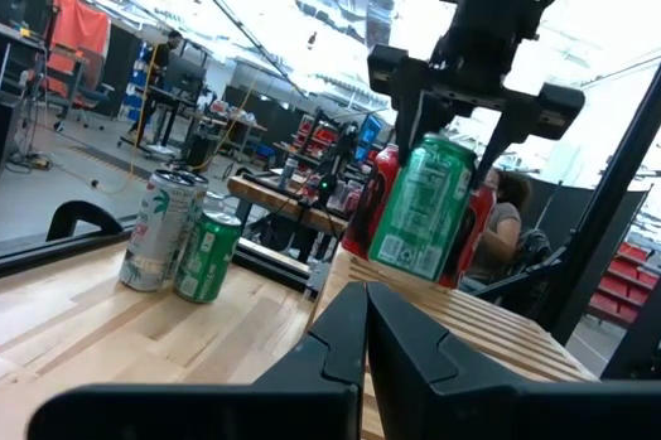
How far would the fingers have to move in a straight line to touch the green can seen at (x=420, y=207)? A rough figure will do.
Answer:
10 inches
